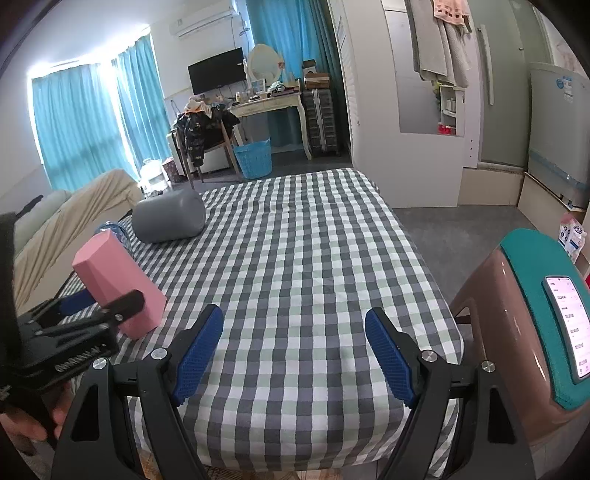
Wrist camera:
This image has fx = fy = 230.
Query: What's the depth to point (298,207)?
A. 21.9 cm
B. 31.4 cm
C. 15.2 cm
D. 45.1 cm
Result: B
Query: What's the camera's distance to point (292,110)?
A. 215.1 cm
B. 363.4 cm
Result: A
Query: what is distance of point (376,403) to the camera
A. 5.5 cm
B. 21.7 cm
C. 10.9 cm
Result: C
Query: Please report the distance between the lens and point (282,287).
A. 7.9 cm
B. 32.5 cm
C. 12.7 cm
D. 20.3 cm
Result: D
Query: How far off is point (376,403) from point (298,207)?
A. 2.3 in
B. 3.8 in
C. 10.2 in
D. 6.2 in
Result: C
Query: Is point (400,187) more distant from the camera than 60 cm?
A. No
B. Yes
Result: B
